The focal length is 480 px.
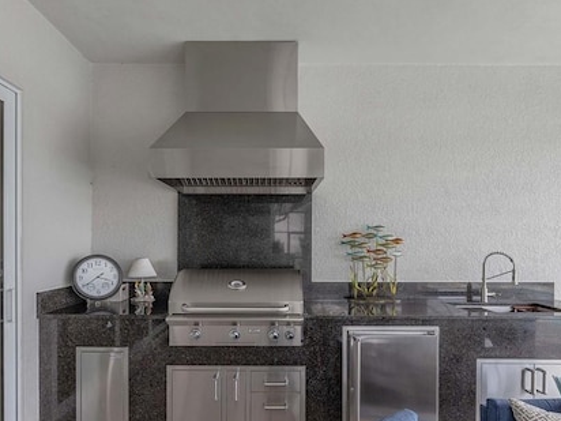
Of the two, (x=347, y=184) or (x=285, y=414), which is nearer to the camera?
(x=285, y=414)

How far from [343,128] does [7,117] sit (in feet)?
7.62

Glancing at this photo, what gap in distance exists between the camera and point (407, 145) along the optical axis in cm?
375

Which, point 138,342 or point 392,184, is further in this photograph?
point 392,184

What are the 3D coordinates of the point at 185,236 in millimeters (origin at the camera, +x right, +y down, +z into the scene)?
(-720, 197, 3551)

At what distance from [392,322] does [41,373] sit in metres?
2.12

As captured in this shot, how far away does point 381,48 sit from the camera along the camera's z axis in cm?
339

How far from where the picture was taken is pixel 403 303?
344cm

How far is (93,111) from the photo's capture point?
358cm

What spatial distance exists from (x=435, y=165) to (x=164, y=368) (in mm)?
2454

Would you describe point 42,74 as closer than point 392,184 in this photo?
Yes

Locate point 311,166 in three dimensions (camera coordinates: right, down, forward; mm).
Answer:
(172, -254, 2849)

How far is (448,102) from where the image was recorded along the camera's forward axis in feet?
12.4

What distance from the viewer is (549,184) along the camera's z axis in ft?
12.5

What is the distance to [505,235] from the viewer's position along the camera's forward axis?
377 centimetres

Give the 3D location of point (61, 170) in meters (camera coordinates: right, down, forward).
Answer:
(-1.47, -0.27, 3.08)

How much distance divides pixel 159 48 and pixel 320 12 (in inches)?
45.9

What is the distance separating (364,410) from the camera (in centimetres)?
284

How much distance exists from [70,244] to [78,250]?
0.45 feet

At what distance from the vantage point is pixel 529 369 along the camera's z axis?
9.66 ft

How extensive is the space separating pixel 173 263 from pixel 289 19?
74.3 inches
